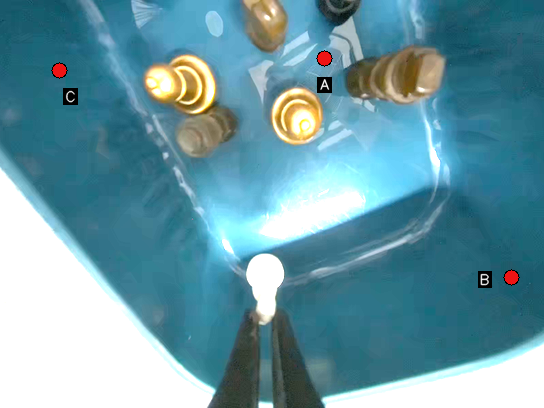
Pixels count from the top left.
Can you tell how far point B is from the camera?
roughly 9.3 centimeters

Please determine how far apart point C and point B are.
roughly 19.4 centimeters

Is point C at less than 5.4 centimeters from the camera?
no

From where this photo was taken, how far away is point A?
roughly 10.5 centimeters

